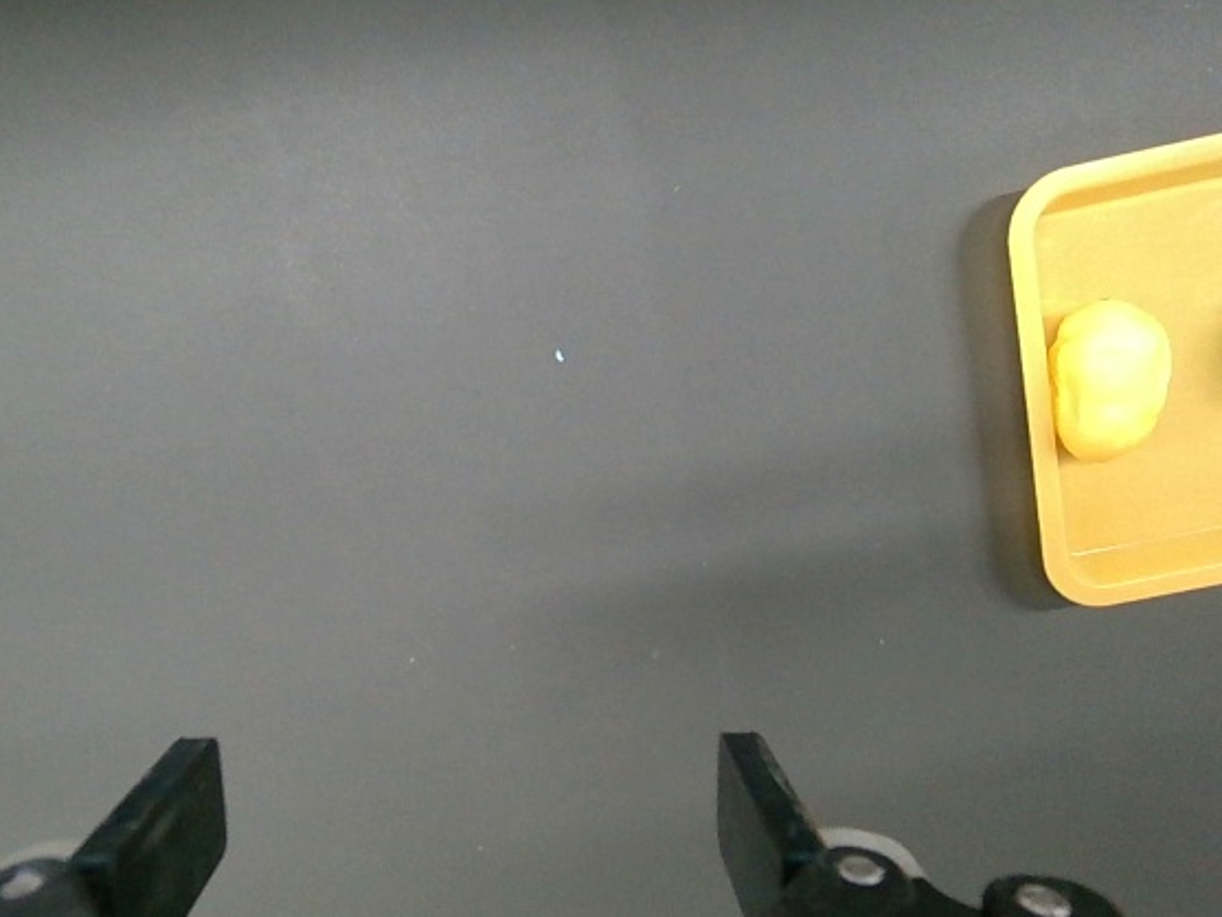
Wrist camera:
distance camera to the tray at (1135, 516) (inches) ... 21
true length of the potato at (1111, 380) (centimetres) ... 9
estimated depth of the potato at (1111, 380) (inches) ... 19
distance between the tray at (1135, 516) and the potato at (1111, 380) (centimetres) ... 12
